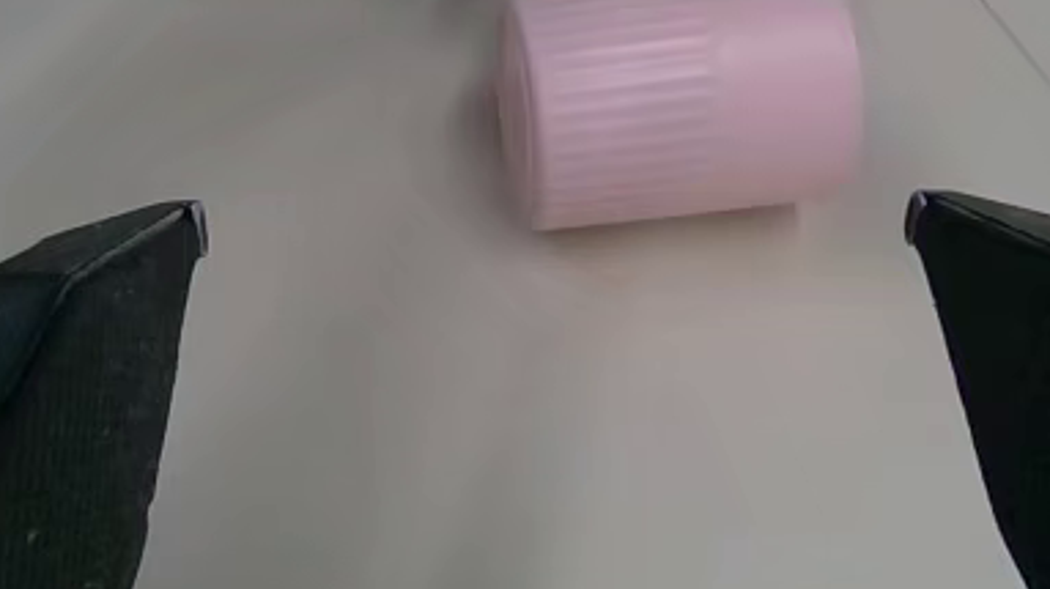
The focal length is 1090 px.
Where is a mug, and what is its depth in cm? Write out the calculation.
Pixel: (684, 94)
Edges: (499, 112), (862, 72)
Apparent size = sqrt((862 - 499)^2 + (112 - 72)^2) = 365 px
True size ≈ 10.1 cm
Depth = focal length * true size / apparent size = 1090 * 10.1 / 365 = 30.2 cm
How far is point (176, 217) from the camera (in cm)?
10.0
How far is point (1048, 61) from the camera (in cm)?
40.0
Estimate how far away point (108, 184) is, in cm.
34.4
